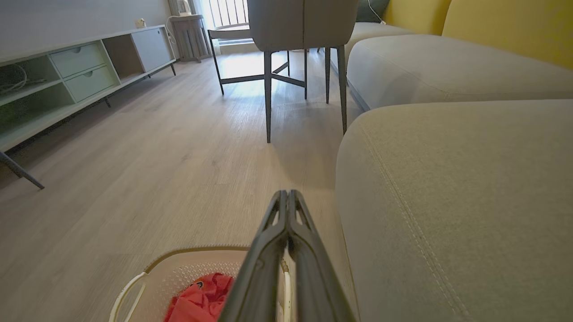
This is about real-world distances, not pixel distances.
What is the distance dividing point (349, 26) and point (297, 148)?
56.4 cm

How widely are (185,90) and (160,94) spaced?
0.23 meters

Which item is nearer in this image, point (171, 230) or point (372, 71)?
point (171, 230)

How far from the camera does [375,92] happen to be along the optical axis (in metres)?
1.06

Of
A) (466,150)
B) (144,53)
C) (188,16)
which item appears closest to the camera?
(466,150)

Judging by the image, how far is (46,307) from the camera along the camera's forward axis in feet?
1.77

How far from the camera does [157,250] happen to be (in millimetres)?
663

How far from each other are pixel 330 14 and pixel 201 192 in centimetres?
85.5

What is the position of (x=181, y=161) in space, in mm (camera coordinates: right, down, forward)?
(-511, 7, 1078)

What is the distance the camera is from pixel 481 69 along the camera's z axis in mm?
690

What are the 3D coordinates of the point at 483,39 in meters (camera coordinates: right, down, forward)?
(1.147, -0.703, 1.223)

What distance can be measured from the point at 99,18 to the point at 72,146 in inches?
65.24

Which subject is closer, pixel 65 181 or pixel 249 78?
pixel 65 181

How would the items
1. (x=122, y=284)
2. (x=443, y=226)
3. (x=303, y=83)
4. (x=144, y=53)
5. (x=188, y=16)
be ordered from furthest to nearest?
1. (x=188, y=16)
2. (x=144, y=53)
3. (x=303, y=83)
4. (x=122, y=284)
5. (x=443, y=226)

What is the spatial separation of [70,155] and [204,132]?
78.4cm

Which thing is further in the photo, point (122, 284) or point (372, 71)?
point (372, 71)

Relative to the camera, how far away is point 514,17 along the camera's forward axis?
1033 mm

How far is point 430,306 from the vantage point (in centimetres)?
21.7

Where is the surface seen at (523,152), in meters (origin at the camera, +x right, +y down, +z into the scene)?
(0.327, -0.011, 0.289)

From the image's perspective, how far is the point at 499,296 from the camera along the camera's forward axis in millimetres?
179

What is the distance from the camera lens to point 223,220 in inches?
29.08

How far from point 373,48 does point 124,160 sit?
4.790 ft

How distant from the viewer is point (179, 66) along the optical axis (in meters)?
3.30
